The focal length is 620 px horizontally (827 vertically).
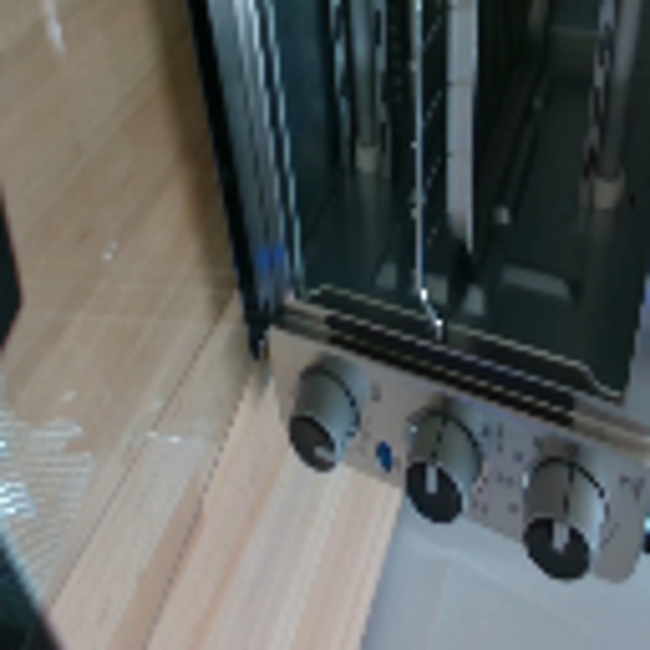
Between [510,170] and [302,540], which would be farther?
[302,540]

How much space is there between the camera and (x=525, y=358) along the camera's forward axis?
11.50 inches

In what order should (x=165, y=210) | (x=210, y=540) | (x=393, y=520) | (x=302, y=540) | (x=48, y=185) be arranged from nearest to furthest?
1. (x=48, y=185)
2. (x=165, y=210)
3. (x=210, y=540)
4. (x=302, y=540)
5. (x=393, y=520)

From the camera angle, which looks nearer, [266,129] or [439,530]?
[266,129]

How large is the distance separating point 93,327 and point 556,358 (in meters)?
0.201

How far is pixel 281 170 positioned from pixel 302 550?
258 mm

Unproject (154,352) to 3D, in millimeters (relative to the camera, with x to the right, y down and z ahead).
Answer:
(-77, 10, 282)

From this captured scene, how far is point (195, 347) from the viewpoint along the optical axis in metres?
0.311

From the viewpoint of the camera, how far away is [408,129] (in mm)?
366

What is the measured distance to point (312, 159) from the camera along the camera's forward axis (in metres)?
0.351

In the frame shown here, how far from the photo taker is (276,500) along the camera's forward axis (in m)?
0.428

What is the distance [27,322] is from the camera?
0.712 ft

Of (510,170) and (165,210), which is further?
(510,170)

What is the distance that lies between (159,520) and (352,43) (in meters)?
0.216

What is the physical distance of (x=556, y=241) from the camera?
33.2cm

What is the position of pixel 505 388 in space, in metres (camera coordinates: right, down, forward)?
(0.084, 0.023, 0.293)

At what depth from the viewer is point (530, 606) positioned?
0.728m

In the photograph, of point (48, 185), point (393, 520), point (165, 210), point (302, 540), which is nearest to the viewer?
point (48, 185)

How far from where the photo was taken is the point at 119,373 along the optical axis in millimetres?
262

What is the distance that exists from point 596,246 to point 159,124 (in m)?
0.221

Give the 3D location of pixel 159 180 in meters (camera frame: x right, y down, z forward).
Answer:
(-0.071, -0.046, 0.269)

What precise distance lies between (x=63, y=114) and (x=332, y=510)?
1.226ft

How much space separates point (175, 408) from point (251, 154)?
0.320 feet
